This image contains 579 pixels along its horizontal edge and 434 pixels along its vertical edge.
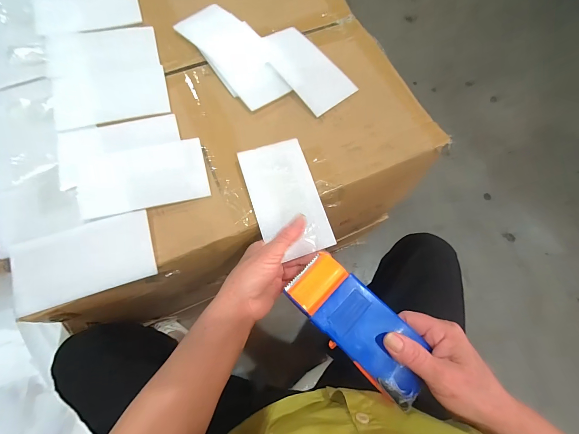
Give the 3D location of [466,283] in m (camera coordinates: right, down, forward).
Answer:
(0.541, 0.203, 0.878)

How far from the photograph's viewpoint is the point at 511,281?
852 millimetres

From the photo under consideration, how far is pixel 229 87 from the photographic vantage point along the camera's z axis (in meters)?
0.41

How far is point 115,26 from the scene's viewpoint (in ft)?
1.46

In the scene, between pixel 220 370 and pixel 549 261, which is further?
pixel 549 261

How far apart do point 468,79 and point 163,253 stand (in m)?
1.23

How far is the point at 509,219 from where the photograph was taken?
91.7cm

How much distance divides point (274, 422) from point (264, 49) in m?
0.48

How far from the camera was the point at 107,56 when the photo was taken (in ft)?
1.38

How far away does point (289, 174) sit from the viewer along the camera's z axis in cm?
35.4

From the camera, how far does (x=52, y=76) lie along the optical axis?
398 mm

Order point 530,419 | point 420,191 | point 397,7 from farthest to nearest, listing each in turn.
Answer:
point 397,7, point 420,191, point 530,419

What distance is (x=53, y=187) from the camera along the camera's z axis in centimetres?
34.3

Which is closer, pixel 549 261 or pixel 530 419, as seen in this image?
pixel 530 419

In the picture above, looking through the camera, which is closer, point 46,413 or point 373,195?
point 373,195

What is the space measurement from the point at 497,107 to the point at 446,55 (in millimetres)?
280

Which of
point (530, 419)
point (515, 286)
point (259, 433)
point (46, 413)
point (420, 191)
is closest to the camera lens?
point (530, 419)

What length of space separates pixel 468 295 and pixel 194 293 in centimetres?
81.3

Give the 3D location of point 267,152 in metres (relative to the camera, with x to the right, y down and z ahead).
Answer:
(-0.028, -0.079, 0.359)

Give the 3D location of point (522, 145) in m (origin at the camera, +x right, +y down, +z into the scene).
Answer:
(0.890, -0.274, 1.094)

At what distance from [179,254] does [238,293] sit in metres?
0.10

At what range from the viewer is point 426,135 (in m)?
0.39

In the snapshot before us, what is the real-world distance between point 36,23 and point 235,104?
1.018ft
